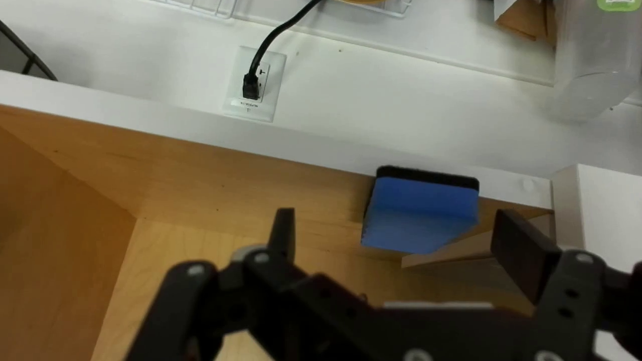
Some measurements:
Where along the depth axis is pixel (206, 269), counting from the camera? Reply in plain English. Looks like 108mm.
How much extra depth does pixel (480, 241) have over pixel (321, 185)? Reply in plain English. About 49mm.
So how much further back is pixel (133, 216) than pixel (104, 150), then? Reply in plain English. 200mm more distance.
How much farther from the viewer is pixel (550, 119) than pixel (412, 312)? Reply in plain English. By about 514mm.
